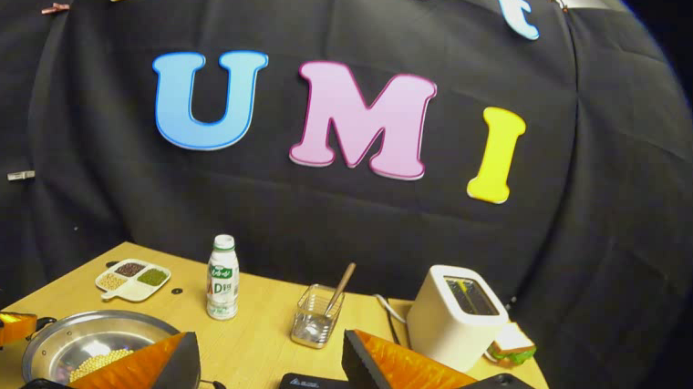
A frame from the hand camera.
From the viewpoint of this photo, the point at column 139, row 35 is 0.610 m away.
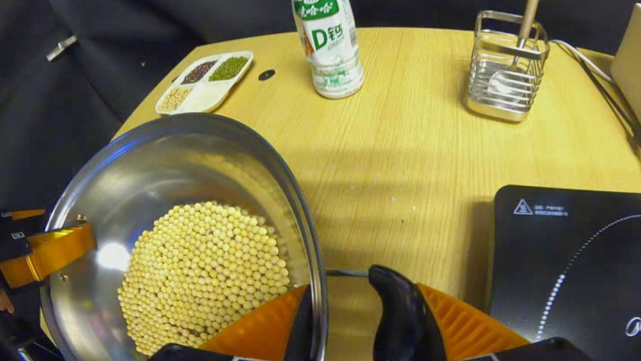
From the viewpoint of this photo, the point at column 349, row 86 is 0.335 m away.
